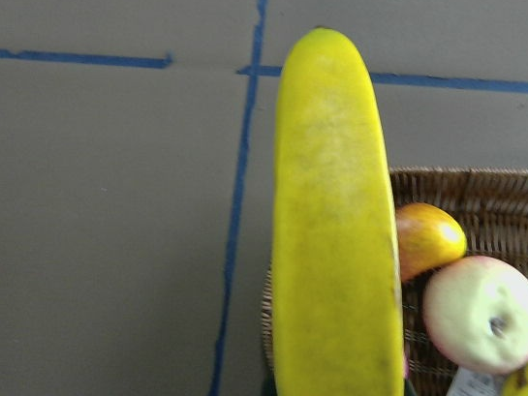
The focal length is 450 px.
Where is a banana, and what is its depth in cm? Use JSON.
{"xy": [337, 321], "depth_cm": 10.9}
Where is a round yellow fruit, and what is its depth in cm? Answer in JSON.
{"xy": [430, 236], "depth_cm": 33.0}
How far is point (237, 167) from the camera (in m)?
0.425
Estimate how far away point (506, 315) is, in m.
0.298
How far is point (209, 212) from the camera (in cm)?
42.4
